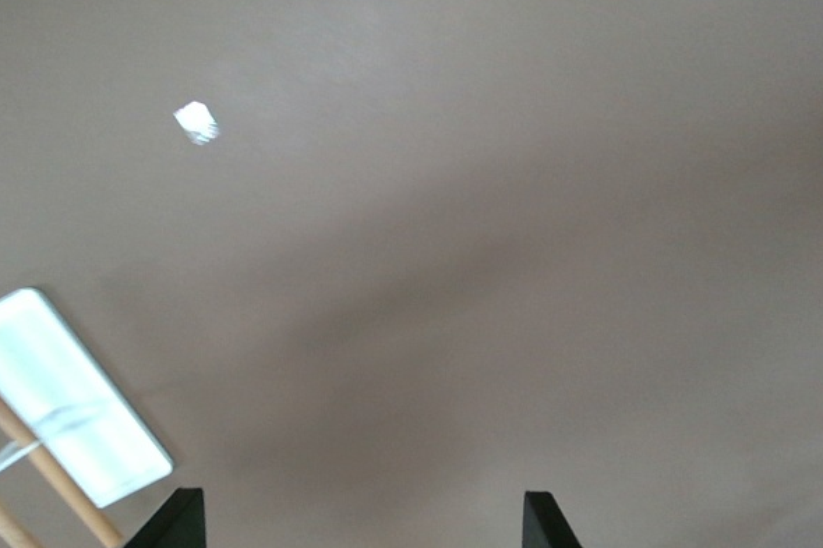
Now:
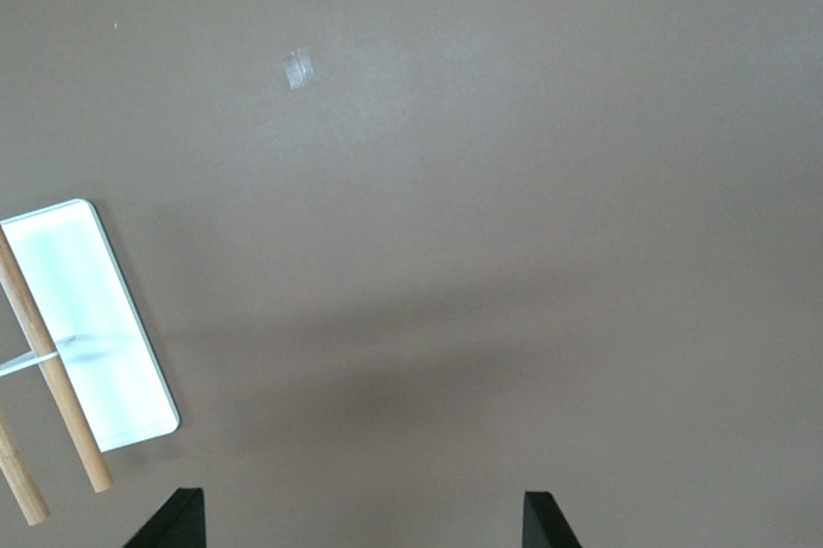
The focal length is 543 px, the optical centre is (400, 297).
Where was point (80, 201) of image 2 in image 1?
[25, 290]
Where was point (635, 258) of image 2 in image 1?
[556, 232]
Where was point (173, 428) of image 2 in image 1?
[169, 470]
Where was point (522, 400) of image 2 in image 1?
[478, 380]
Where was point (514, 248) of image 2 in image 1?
[440, 247]
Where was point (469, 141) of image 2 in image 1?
[376, 157]
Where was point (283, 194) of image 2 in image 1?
[213, 243]
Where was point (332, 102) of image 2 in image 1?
[237, 148]
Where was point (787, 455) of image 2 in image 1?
[729, 377]
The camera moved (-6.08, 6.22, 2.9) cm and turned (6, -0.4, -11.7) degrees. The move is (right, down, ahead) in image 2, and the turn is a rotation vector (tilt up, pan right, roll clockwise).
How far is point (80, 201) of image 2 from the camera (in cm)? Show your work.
In image 1: (25, 290)
Lens distortion: small
With the camera's turn undone = (25, 290) rotated by (-6, 0.4, 11.7) degrees = (35, 271)
Parallax in y = 271 − 201 = 70 px
Pixels from centre = 271 − 297 = -26 px
Depth = (focal length × move down − pixels from centre × move ahead) ÷ parallax = (543 × 6.22 − (-26) × 2.9) ÷ 70 = (3377.46 − (-75.4)) ÷ 70 = 3452.86 ÷ 70 = 49.3 cm
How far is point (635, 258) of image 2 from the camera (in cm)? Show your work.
In image 1: (556, 232)
Lens distortion: small
With the camera's turn undone = (556, 232) rotated by (-6, 0.4, 11.7) degrees = (564, 322)
Parallax in x = 564 − 635 = -71 px
Pixels from centre = 564 − 400 = 164 px
Depth = (focal length × move right − pixels from centre × move ahead) ÷ parallax = (543 × (-6.08) − 164 × 2.9) ÷ (-71) = (-3301.44 − 475.6) ÷ (-71) = -3777.04 ÷ (-71) = 53.2 cm
